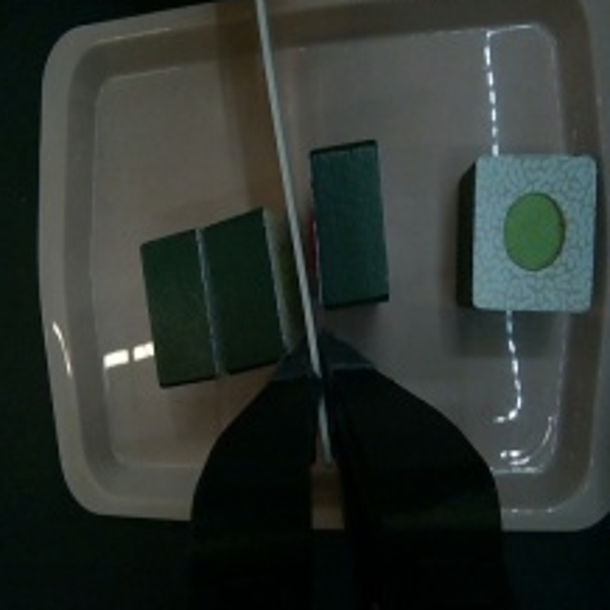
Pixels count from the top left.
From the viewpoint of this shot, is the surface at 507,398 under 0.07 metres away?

no

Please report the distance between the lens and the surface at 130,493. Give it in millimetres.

Its depth is about 177 millimetres.

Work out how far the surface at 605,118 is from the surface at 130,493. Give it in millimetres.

Straight line: 203 millimetres.

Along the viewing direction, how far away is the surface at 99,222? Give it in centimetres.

It's about 18.4 centimetres away.

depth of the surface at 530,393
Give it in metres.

The camera is 0.158 metres from the surface at 530,393.

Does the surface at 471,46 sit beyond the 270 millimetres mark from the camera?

no

